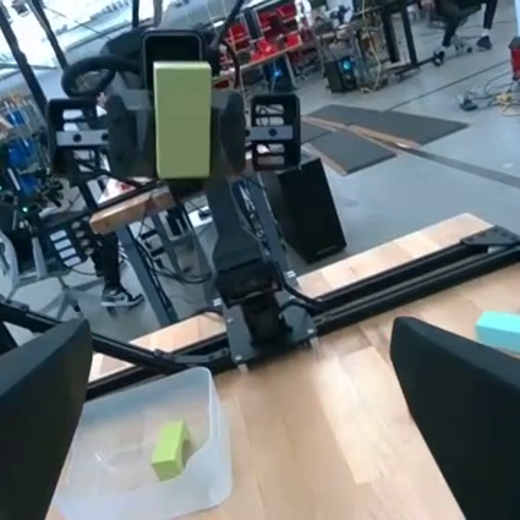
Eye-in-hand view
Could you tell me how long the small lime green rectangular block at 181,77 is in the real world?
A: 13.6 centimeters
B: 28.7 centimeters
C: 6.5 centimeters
C
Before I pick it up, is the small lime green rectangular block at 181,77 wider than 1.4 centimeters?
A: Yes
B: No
A
